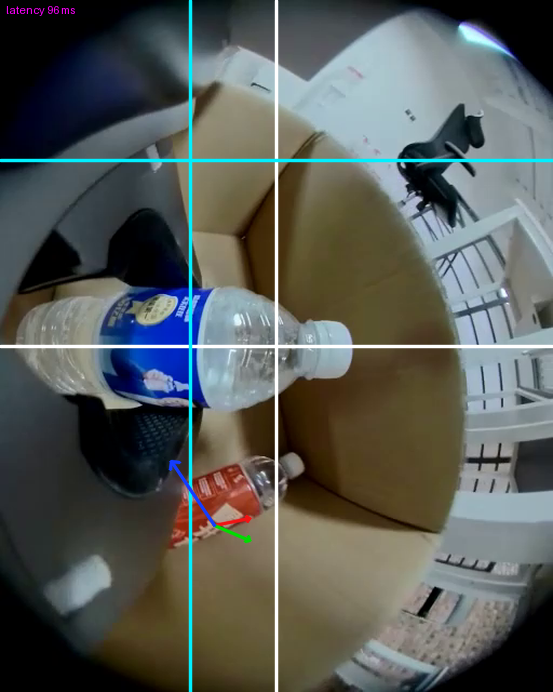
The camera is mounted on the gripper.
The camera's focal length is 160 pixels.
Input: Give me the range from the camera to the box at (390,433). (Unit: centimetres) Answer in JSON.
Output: {"value_cm": 9.7}
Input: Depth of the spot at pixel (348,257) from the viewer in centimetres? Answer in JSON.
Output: {"value_cm": 11.2}
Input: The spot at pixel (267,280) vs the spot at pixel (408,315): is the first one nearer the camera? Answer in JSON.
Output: {"value": false}
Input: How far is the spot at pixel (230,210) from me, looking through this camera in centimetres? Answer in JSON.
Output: {"value_cm": 19.4}
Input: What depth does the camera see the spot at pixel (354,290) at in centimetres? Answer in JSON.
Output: {"value_cm": 11.3}
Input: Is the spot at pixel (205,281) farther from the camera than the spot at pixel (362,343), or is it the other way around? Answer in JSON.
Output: {"value": "spot at pixel (205,281)"}
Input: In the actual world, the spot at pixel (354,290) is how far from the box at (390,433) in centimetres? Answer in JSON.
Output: {"value_cm": 10.9}
